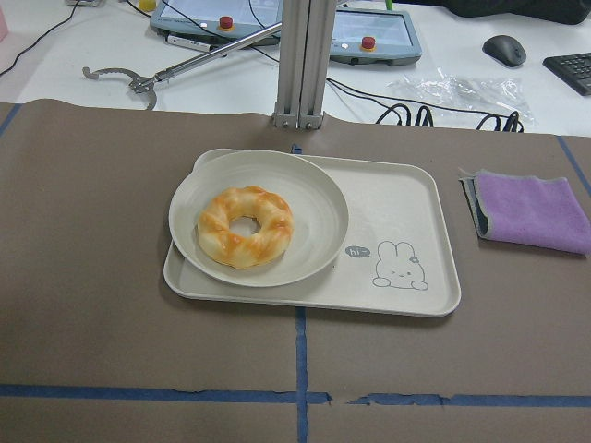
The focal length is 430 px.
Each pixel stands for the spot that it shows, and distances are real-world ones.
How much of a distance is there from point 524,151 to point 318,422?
493mm

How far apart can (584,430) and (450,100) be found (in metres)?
0.68

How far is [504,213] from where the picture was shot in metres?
0.52

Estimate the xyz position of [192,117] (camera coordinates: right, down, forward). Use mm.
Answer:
(-149, -153, 620)

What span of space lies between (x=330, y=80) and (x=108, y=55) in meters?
0.47

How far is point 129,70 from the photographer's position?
872 millimetres

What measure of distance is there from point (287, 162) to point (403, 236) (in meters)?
0.17

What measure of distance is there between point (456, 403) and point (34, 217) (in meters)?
0.48

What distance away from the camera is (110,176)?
20.89 inches

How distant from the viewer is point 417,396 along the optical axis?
0.39m

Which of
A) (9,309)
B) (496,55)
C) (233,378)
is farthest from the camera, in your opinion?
(496,55)

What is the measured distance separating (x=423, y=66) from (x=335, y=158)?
520 millimetres

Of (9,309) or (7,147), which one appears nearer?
(9,309)

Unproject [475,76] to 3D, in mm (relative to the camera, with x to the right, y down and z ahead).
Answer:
(401, -331, 960)

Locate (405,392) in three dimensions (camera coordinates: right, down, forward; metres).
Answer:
(0.099, 0.152, 0.386)

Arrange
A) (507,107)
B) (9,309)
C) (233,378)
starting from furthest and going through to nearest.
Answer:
(507,107) > (9,309) > (233,378)

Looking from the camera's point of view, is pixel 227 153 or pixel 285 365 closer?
pixel 285 365

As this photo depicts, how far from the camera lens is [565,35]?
113.5 cm

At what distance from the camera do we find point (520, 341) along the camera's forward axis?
42.7 cm

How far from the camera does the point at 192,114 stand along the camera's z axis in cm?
62.4

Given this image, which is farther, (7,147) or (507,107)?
(507,107)

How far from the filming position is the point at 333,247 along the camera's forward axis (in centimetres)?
46.4

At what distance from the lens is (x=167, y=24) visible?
0.95 meters
